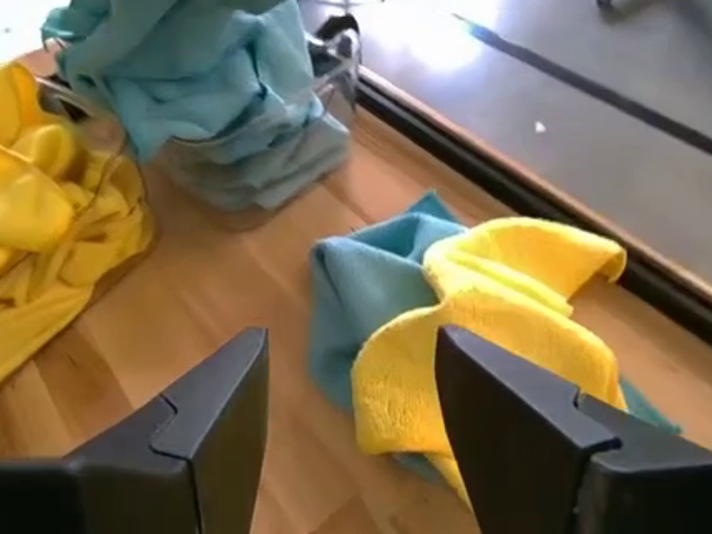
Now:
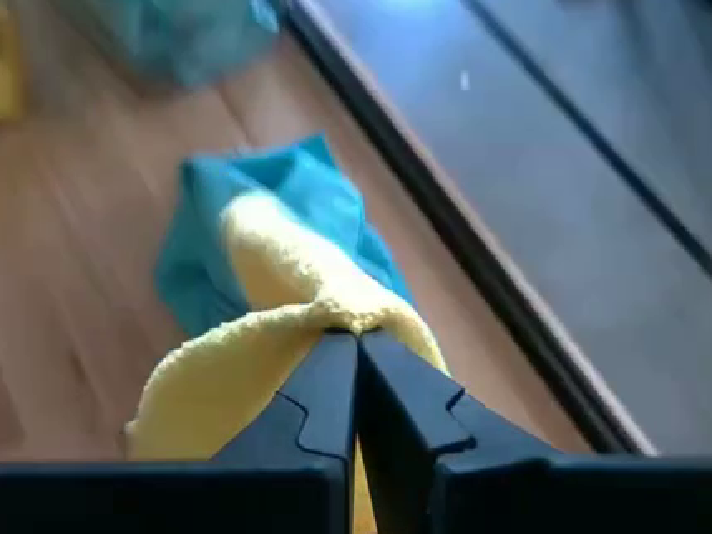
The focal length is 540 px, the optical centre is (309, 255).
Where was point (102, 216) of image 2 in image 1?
[243, 323]
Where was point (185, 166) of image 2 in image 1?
[317, 253]
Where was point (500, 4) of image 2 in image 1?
[550, 47]
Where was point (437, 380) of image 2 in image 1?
on the gripper
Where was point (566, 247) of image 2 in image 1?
[711, 263]
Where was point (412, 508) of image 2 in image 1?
on the gripper
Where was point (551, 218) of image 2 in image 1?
[681, 236]
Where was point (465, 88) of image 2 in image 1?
[541, 134]
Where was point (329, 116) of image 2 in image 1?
[434, 177]
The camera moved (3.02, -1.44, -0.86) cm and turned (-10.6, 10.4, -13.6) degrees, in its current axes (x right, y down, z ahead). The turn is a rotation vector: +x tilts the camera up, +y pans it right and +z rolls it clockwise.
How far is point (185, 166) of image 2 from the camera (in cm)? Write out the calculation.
In image 1: (317, 253)
Lens distortion: small
Without the rotation = (317, 253) rotated by (10.6, -10.4, 13.6) degrees = (230, 142)
Shift in x = 230 - 185 = 45 px
Pixels from centre = 230 - 309 = -79 px
Depth = (focal length * move right - pixels from centre * move ahead) / shift = (540 * 3.02 - (-79) * (-0.86)) / 45 = (1630.8 - 67.94) / 45 = 1562.86 / 45 = 34.7 cm
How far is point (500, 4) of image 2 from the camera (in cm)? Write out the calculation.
In image 1: (550, 47)
Lens distortion: small
Without the rotation = (550, 47) rotated by (10.6, -10.4, 13.6) degrees = (508, -3)
Shift in x = 508 - 500 = 8 px, too small to triangulate
Depth by eye ~ 199.8 cm
